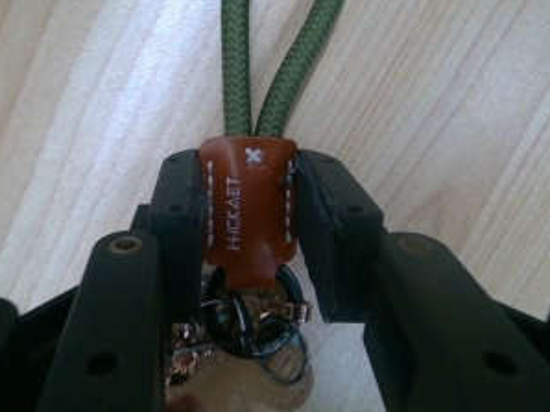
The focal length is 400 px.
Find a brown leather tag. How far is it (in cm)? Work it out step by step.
Location: (246, 163)
Endpoints: (248, 137), (248, 289)
Size in the image = 289 - 137 = 152 px
Physical size ≈ 3.4 cm
Depth = focal length × physical size / size in the image = 400 × 3.4 / 152 = 8.9 cm
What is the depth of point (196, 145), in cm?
11.4
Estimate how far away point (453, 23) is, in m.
0.11
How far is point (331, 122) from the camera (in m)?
0.11
